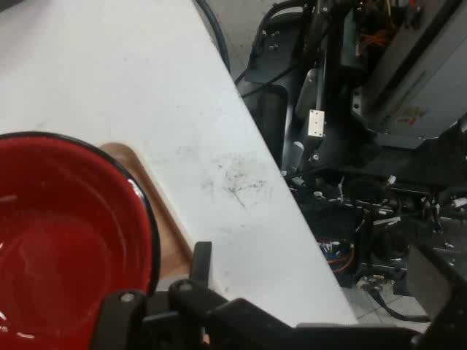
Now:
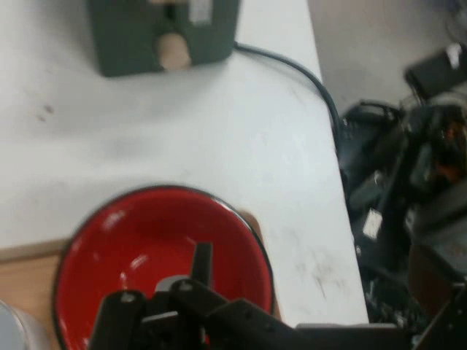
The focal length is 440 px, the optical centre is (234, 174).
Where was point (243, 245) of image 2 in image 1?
[104, 177]
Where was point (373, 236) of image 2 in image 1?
[320, 134]
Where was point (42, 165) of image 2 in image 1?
out of view
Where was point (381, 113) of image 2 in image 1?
[300, 9]
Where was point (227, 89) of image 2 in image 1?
[60, 13]
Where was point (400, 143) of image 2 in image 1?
[320, 29]
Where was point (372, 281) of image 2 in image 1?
[340, 184]
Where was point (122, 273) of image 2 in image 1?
out of view
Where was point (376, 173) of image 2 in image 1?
[310, 71]
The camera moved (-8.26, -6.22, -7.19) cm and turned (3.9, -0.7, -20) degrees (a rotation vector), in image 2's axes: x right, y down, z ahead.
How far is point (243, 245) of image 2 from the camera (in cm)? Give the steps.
Same point in image 1: (104, 177)
Lens distortion: small
Without the rotation = (104, 177) rotated by (-3.9, 0.7, 20) degrees = (111, 163)
Parallax in x = 111 − 243 = -132 px
Pixels from centre = 111 − 234 = -123 px
Depth = (focal length × move right − pixels from centre × move ahead) / parallax = (440 × (-8.26) − (-123) × (-7.19)) / (-132) = (-3634.4 − 884.37) / (-132) = -4518.77 / (-132) = 34.2 cm
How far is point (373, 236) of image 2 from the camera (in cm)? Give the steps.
Same point in image 1: (320, 134)
Lens distortion: small
Without the rotation = (320, 134) rotated by (-3.9, 0.7, 20) degrees = (329, 196)
Parallax in x = 329 − 373 = -44 px
Pixels from centre = 329 − 234 = 95 px
Depth = (focal length × move right − pixels from centre × move ahead) / parallax = (440 × (-8.26) − 95 × (-7.19)) / (-44) = (-3634.4 − (-683.05)) / (-44) = -2951.35 / (-44) = 67.1 cm
